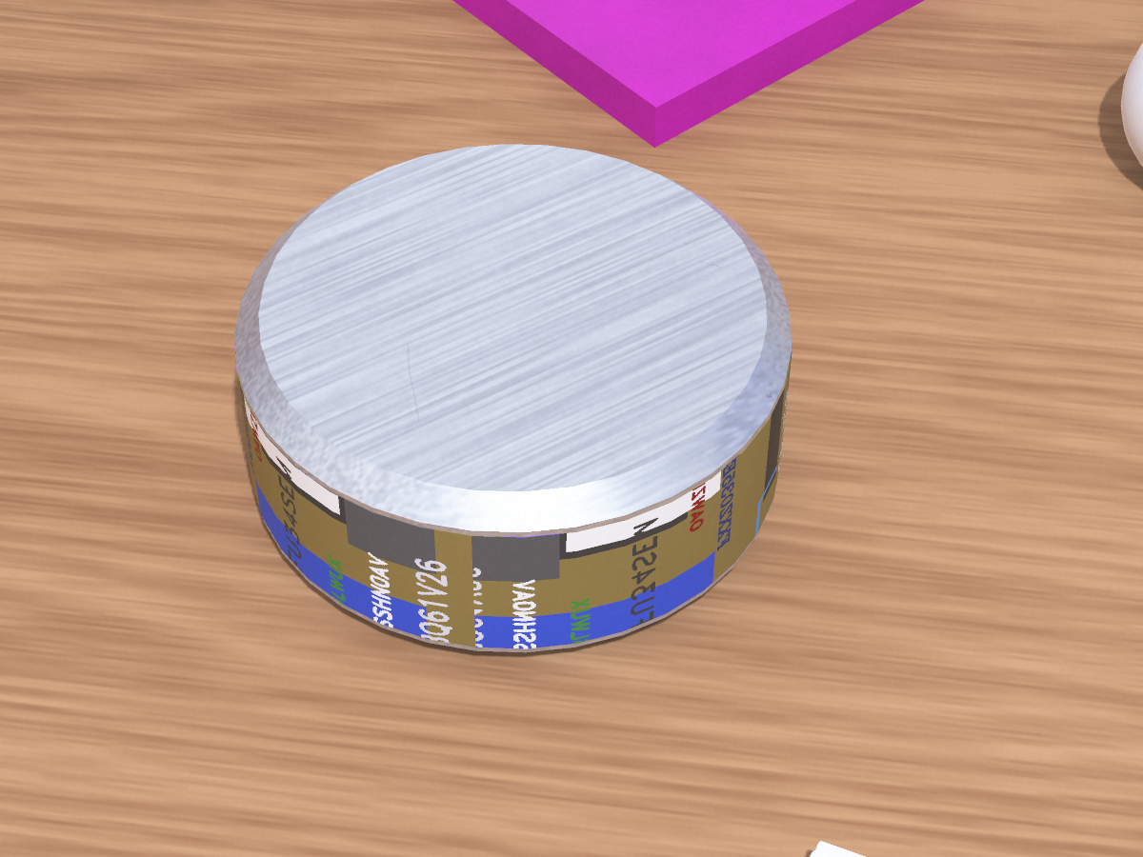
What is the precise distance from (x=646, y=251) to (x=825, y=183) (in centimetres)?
7.7

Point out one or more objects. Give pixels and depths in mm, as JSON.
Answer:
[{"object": "can", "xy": [513, 396], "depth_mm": 335}]

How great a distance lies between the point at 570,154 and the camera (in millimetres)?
374

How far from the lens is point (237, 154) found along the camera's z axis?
428 millimetres

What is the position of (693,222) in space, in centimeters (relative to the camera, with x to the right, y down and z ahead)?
(1.9, -3.2, 36.2)

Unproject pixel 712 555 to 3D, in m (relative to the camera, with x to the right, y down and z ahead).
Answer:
(0.021, 0.019, 0.345)

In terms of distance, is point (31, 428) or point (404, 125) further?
point (404, 125)

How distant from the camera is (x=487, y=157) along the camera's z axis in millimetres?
373

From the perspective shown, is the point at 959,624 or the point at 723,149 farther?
the point at 723,149

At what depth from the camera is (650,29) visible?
0.440 m

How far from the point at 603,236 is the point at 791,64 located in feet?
0.331

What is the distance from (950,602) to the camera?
354 mm

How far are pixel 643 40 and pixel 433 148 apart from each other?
45 millimetres

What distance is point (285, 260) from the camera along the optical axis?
14.00 inches

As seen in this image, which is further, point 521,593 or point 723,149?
point 723,149

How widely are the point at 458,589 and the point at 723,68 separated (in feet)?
0.466

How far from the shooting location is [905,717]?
1.111ft

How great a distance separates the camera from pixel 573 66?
0.439m
